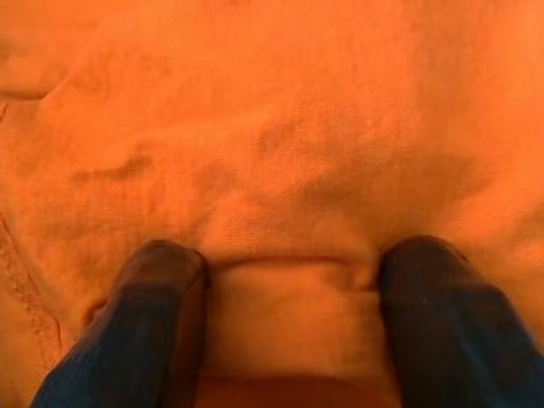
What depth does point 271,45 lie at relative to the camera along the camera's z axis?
0.317 feet

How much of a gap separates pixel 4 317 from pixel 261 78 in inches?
2.61

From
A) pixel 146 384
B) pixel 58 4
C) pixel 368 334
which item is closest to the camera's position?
pixel 146 384

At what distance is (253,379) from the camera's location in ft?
0.31

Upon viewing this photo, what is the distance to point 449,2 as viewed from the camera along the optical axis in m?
0.10

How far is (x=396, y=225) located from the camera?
0.10m

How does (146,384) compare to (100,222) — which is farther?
(100,222)

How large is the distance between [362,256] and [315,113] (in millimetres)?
26

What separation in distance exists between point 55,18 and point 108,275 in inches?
2.52

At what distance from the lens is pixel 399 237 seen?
9.8cm

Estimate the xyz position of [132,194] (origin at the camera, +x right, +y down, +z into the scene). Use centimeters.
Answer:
(-2.5, -0.2, 9.8)

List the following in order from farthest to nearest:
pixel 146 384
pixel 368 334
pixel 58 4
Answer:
pixel 58 4, pixel 368 334, pixel 146 384

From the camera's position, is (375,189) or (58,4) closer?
(375,189)

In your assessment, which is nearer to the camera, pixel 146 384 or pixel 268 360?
pixel 146 384

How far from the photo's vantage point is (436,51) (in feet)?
0.31

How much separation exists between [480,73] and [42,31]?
92 mm

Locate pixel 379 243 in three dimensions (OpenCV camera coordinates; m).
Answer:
(0.019, 0.007, 0.097)

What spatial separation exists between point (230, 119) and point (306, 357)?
43 mm

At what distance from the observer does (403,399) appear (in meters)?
0.08

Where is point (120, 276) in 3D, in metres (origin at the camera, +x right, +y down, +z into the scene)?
(-0.024, 0.011, 0.084)

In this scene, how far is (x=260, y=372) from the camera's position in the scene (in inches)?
3.66

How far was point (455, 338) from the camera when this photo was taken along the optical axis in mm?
68
